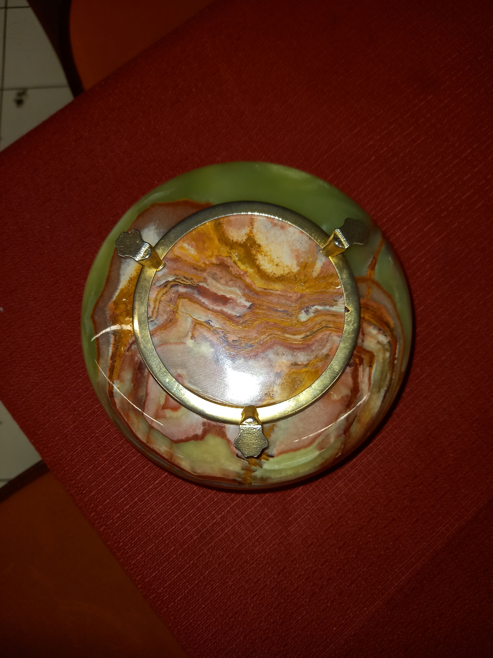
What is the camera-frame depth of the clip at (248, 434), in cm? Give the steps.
Opposite edges: (243, 408), (258, 455)
Real size parallel to the image plane ≈ 2.5 cm
Size in pixels = √((258 - 243)² + (455 - 408)²) = 49 px
Focal length ≈ 470 px
Distance = focal length · real size / size in pixels = 470 · 2.5 / 49 = 24.0 cm
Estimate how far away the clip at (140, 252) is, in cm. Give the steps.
Opposite edges: (122, 232), (157, 270)
Real size parallel to the image plane ≈ 2.9 cm
Size in pixels = √((157 - 122)² + (270 - 232)²) = 52 px
Distance = focal length · real size / size in pixels = 470 · 2.9 / 52 = 26.2 cm
